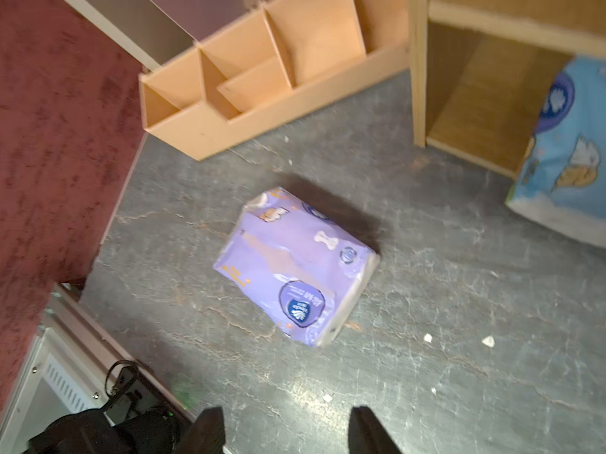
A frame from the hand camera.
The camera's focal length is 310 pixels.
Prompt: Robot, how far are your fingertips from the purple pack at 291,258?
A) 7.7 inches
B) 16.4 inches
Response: A

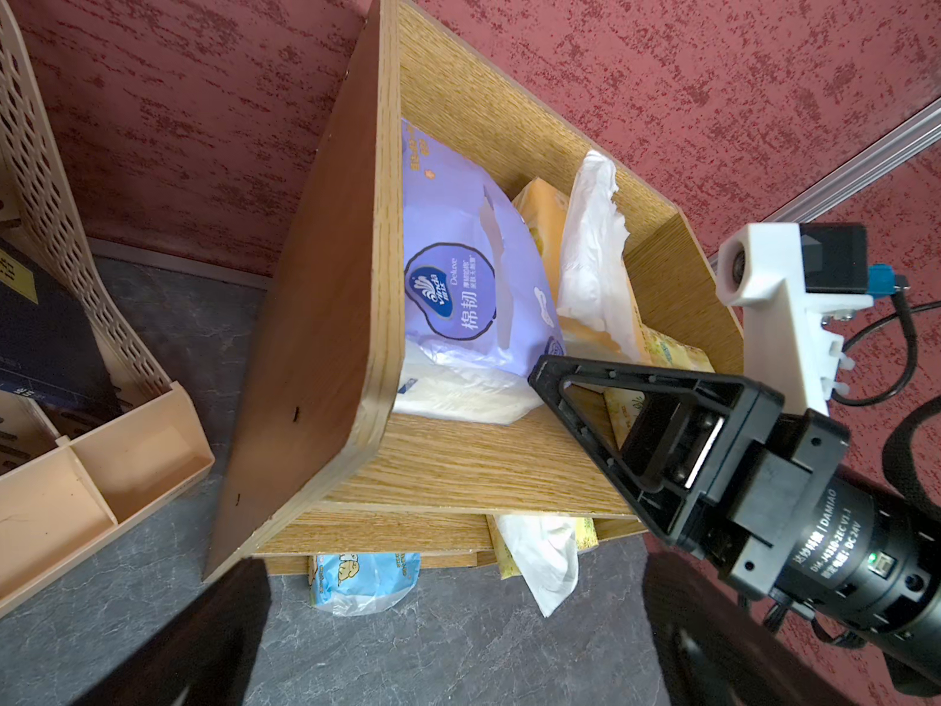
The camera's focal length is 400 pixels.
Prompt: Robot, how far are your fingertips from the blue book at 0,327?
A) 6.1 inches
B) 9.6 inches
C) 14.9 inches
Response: C

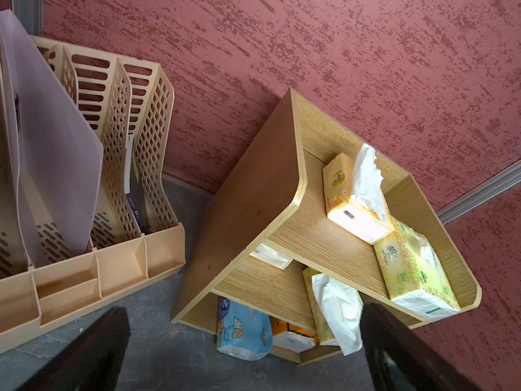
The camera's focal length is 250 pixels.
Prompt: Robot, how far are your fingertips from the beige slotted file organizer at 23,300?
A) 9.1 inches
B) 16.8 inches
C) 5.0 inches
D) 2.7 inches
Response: B

